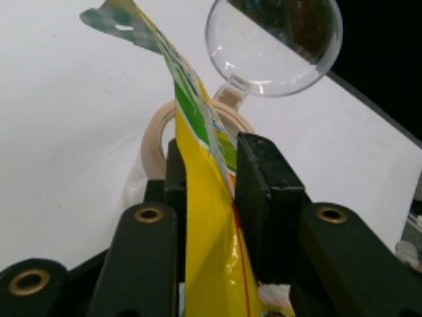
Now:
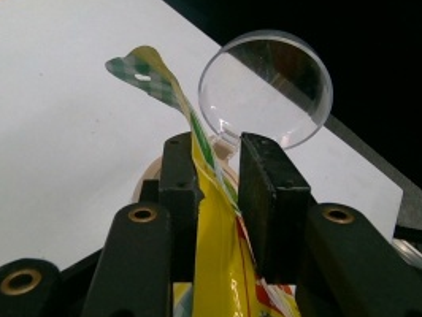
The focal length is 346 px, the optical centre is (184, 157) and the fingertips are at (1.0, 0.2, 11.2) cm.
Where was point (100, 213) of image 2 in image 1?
[112, 170]
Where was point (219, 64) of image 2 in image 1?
[223, 9]
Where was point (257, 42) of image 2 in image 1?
out of view
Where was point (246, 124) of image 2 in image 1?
[253, 68]
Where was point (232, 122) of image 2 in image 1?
[238, 66]
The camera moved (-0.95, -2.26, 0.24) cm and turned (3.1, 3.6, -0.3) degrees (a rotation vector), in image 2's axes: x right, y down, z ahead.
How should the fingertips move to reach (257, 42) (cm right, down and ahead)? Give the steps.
Same point in image 1: out of view, so can't triangulate
Depth ≈ 19.4 cm
Right of the camera = (x - centre x) × depth / focal length = (257 - 184) × 19.4 / 346 = 4.1 cm
Down from the camera = (y - centre y) × depth / focal length = (42 - 157) × 19.4 / 346 = -6.4 cm
From the fingertips = (right, down, depth) - fingertips = (4.1, -6.4, 19.4) - (1.0, 0.2, 11.2) = (3.1, -6.6, 8.2) cm
Between the fingers? no
